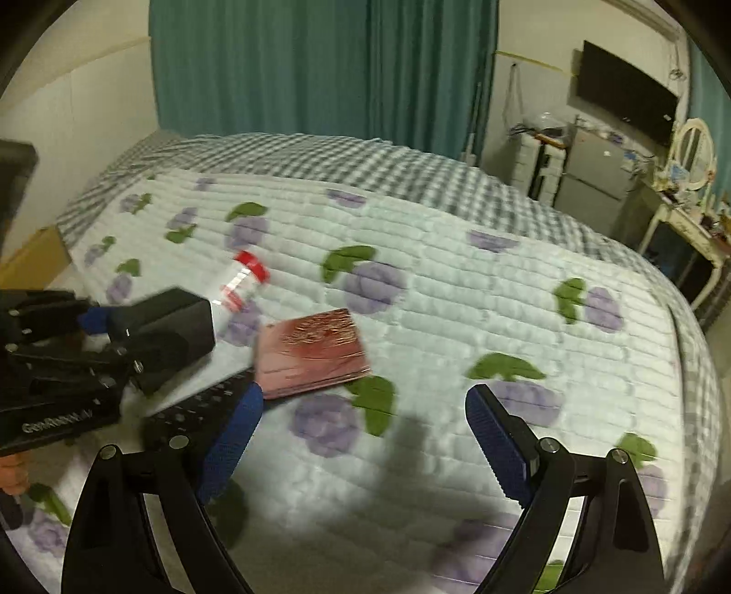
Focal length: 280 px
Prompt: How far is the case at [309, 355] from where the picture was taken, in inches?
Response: Approximately 6.7 inches.

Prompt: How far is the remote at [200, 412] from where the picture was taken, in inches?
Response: Approximately 5.9 inches.

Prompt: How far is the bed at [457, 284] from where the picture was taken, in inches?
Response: Approximately 8.0 inches.

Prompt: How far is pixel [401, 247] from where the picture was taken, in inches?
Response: Approximately 8.8 inches.

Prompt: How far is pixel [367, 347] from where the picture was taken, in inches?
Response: Approximately 7.5 inches.

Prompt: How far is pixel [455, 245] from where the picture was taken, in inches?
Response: Approximately 8.7 inches.

